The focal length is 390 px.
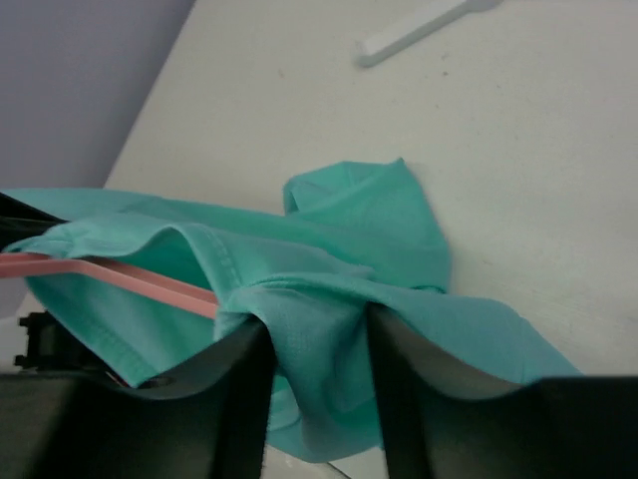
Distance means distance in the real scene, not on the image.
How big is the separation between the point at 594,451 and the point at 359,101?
0.568 m

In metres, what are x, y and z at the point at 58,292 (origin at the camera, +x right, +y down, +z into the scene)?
(-0.135, 0.024, 0.195)

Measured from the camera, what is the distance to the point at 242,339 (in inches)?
3.89

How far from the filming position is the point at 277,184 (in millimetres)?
576

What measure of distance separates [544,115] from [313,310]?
0.439 m

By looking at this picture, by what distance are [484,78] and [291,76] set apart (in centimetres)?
29.5

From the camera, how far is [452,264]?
0.441 metres

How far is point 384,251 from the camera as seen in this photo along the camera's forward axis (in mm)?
437

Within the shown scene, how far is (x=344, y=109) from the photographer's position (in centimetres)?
56.1

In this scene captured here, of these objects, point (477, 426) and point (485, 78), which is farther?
point (485, 78)

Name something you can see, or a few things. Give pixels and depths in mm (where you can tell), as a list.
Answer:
- hanger (120, 281)
- t-shirt (369, 225): 474 mm

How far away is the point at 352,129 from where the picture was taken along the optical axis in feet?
1.791

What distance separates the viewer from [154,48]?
79.7 cm

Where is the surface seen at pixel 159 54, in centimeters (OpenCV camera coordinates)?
(-34.9, -40.0, 81.2)

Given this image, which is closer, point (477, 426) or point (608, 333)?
point (477, 426)

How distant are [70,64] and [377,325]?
817 millimetres

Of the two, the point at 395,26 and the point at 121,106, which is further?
the point at 121,106

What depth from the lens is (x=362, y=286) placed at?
0.429ft
